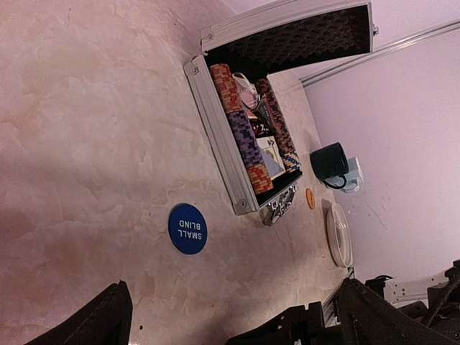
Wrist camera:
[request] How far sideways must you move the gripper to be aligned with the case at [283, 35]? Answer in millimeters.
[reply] right by 72
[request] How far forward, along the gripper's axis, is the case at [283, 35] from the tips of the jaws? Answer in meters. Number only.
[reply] 0.294
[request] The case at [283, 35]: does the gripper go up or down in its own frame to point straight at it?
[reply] up
